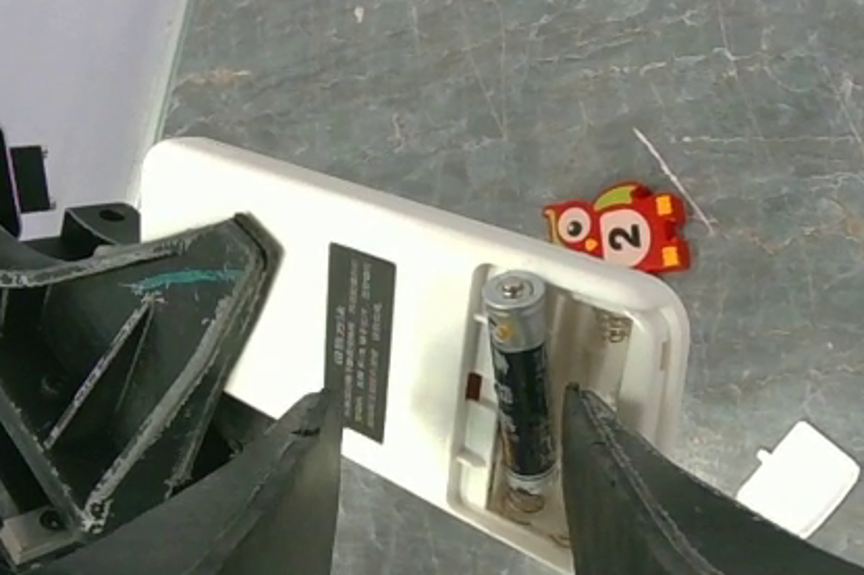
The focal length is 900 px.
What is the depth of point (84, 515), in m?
0.20
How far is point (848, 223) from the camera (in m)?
0.41
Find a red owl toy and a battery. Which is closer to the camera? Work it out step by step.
Red owl toy: pixel (626, 227), depth ~ 44.2 cm
Battery: pixel (516, 293), depth ~ 14.5 cm
Depths: 14.5 < 44.2
Closer to the camera: battery
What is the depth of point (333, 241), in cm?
17.2
